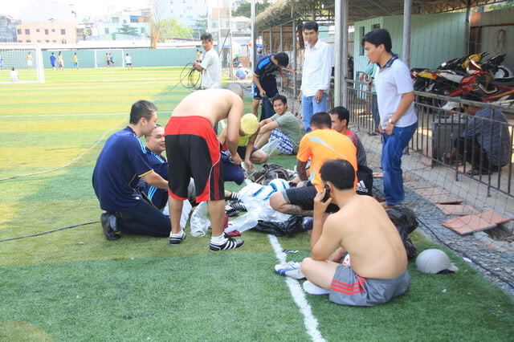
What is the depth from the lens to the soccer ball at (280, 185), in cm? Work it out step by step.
Opposite edges: (270, 186), (288, 182)
Real span parallel to the image plane ≈ 21.8 cm
Span in pixels = √((288 - 270)² + (186 - 182)²) = 18 px
Focal length ≈ 530 px
Depth = focal length · real span / span in pixels = 530 · 21.8 / 18 = 641.9 cm
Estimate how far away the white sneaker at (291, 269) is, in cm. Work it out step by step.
Opposite edges: (274, 268), (304, 276)
Real span parallel to the image plane ≈ 25.6 cm
Span in pixels = √((304 - 274)² + (276 - 268)²) = 31 px
Depth = focal length · real span / span in pixels = 530 · 25.6 / 31 = 437.7 cm
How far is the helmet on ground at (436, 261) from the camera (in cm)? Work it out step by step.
Opposite edges: (416, 267), (453, 263)
Real span parallel to the image plane ≈ 30.4 cm
Span in pixels = √((453 - 416)² + (267 - 263)²) = 37 px
Depth = focal length · real span / span in pixels = 530 · 30.4 / 37 = 435.5 cm
